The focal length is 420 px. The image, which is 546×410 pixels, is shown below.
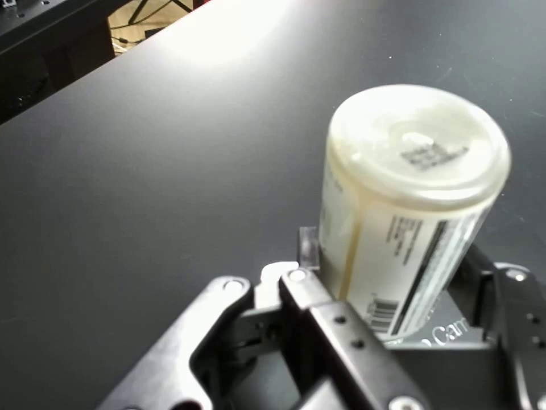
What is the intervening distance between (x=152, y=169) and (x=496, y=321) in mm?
303

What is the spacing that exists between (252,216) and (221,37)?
0.750ft

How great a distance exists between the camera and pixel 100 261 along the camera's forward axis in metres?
0.307

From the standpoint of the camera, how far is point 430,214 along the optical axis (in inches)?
4.15

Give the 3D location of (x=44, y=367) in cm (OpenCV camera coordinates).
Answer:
(-13.9, 9.9, 26.6)

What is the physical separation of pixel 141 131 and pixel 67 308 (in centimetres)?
16.1

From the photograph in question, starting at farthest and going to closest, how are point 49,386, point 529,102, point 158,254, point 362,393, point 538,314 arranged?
1. point 529,102
2. point 158,254
3. point 49,386
4. point 538,314
5. point 362,393

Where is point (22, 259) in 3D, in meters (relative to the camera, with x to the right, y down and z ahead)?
(-0.171, 0.038, 0.302)

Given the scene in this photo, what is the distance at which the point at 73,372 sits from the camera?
0.267 metres

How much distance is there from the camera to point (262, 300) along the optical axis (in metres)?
0.120

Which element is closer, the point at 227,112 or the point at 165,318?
the point at 165,318

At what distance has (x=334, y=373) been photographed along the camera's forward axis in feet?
0.274

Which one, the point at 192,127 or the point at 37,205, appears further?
the point at 192,127

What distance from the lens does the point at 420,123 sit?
0.390 feet

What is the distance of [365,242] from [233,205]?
234 mm

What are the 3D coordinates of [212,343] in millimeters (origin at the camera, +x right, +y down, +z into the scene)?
(-14, 32, 96)

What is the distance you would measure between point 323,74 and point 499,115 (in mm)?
207

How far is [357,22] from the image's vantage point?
0.517 meters

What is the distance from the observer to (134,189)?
34.3 centimetres

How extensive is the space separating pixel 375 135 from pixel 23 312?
0.267 meters

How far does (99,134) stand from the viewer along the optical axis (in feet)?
1.211

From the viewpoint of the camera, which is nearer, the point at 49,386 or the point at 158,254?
the point at 49,386

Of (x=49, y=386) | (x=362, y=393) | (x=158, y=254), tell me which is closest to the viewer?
(x=362, y=393)
